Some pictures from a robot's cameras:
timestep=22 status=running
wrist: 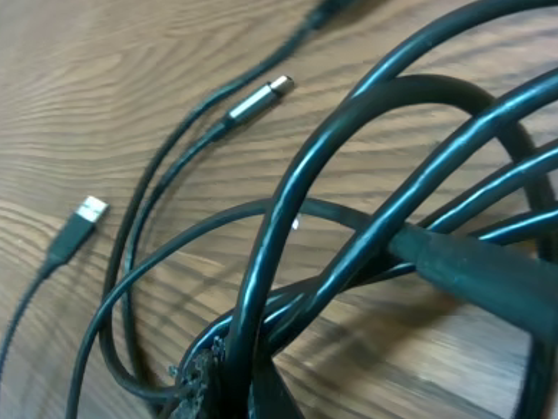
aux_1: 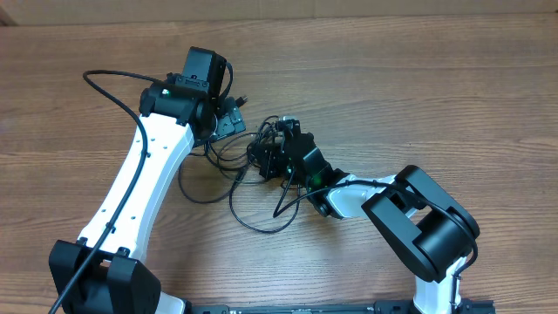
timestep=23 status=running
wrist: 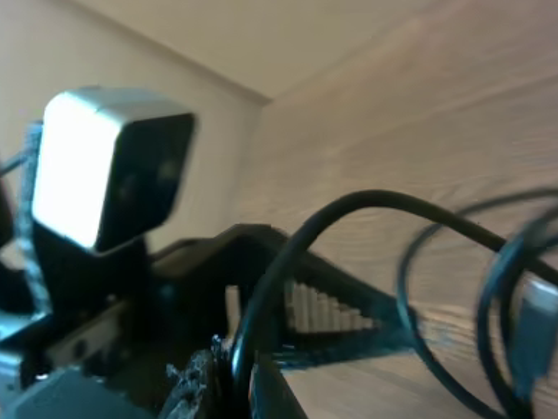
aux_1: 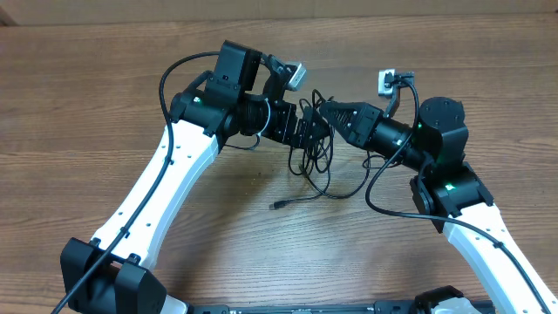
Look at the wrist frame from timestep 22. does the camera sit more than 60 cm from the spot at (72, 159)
Nope
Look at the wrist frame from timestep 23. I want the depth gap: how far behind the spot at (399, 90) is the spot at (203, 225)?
Roughly 39.6 cm
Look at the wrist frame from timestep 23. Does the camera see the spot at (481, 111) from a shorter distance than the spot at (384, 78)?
Yep
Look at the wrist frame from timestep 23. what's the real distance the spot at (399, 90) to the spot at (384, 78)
Roughly 4.9 cm
